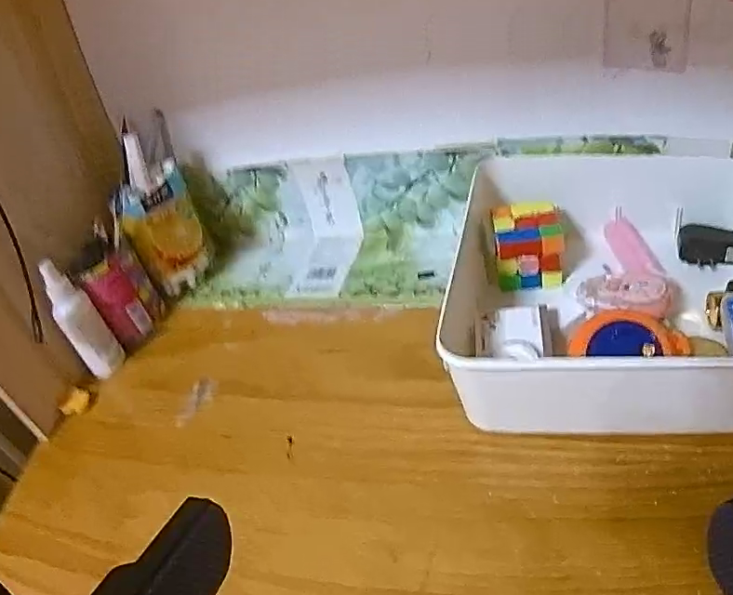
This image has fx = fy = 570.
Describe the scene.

A wooden surface stands against a pale wall, with a green leafy covering along the back. On the right is a white container of small objects, and on the left are a bottle and some holders filled with various items. Dark gripper tips show at the bottom and right edges.

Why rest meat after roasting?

Resting lets the juices settle back into the meat, so less runs out when it is cut.

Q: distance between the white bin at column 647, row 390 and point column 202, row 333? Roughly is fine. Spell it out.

Sixteen inches

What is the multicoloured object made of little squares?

It is a puzzle cube, like a Rubik's Cube.

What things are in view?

A desk, a white bin of small items, a puzzle cube, a white bottle, pen holders

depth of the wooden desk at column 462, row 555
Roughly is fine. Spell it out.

Thirteen inches

